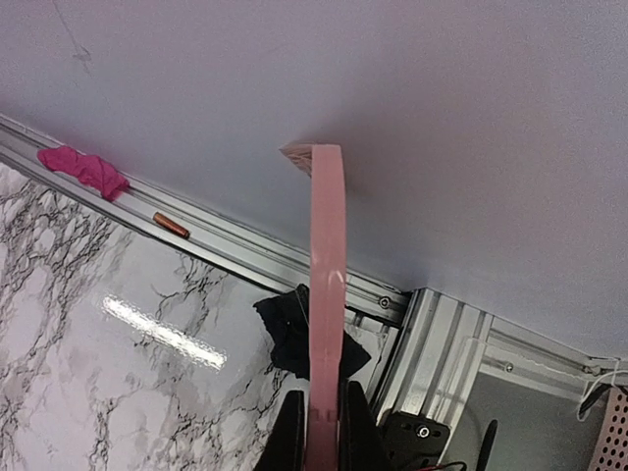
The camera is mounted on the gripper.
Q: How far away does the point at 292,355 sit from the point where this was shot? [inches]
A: 10.8
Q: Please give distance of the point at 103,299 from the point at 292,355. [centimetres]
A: 18.2
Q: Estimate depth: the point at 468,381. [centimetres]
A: 29.5
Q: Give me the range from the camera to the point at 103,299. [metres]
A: 0.272
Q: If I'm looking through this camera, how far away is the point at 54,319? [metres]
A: 0.261
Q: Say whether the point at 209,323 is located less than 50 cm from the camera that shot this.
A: yes
